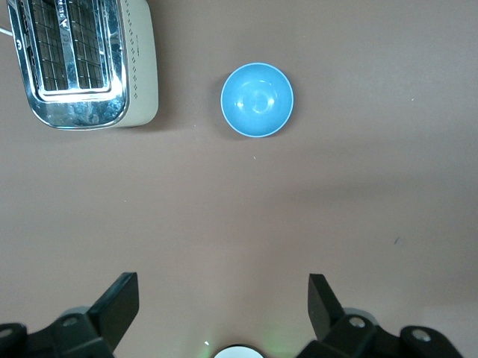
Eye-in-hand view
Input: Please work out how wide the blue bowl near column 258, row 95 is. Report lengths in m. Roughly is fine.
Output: around 0.14 m
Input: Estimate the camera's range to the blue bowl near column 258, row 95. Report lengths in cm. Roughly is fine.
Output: around 57 cm
